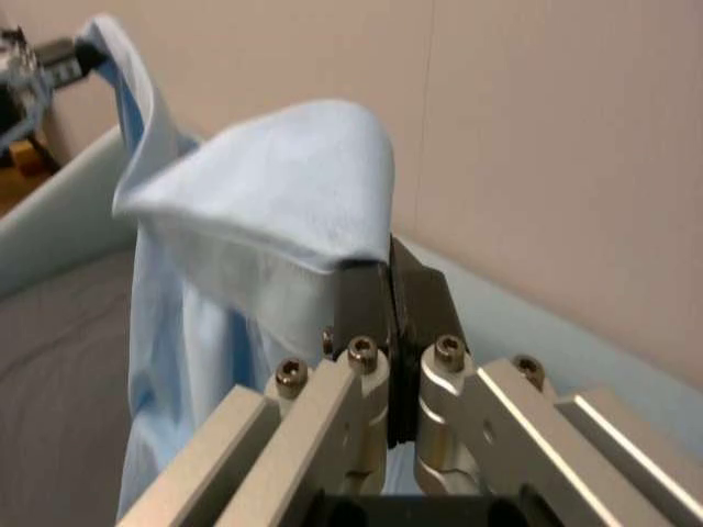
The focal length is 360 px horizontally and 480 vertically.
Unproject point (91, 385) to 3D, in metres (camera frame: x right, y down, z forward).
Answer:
(-0.658, 0.233, 0.905)

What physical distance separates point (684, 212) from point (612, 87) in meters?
0.168

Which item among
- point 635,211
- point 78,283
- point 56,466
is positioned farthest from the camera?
point 78,283

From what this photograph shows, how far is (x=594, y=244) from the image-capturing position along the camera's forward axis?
58.5 centimetres

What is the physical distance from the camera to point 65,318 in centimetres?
105.4

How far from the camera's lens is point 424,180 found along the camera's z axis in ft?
2.475

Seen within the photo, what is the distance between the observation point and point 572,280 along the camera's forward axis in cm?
62.6

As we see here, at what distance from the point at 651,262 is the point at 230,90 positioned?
3.531 feet

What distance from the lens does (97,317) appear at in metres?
1.071

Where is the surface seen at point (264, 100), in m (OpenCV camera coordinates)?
(-0.237, -0.349, 1.006)

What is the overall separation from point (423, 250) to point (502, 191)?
0.196 meters

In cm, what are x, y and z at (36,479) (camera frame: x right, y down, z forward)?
(-65.0, 33.6, 73.6)

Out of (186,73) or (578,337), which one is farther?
(186,73)

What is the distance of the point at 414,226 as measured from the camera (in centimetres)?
80.7

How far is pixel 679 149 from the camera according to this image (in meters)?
0.482

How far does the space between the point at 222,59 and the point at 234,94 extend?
0.273ft

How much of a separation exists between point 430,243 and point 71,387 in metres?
0.930

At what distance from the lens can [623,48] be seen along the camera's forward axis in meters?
0.485

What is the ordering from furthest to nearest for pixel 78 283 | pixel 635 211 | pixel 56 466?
pixel 78 283, pixel 56 466, pixel 635 211

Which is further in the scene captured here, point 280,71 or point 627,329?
point 280,71

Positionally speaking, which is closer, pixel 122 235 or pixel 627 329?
pixel 627 329

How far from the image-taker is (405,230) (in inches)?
32.45

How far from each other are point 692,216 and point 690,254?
0.043 m
